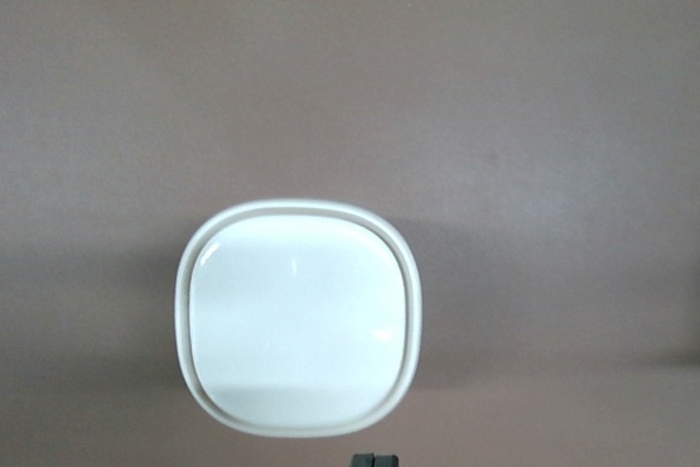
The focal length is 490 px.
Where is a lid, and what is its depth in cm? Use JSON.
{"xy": [298, 292], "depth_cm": 25.8}
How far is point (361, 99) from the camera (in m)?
0.37
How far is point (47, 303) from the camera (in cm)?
37.3
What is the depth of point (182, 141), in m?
0.36
